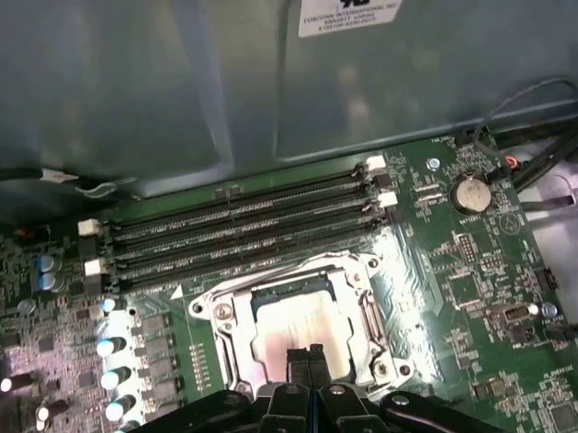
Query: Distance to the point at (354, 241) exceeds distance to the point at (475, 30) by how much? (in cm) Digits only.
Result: 7
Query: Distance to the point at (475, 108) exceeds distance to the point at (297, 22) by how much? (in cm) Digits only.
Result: 9
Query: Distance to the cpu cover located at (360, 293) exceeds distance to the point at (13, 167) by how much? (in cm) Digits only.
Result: 5
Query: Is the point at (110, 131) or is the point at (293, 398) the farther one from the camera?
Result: point at (110, 131)
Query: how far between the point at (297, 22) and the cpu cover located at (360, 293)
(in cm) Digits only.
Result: 13
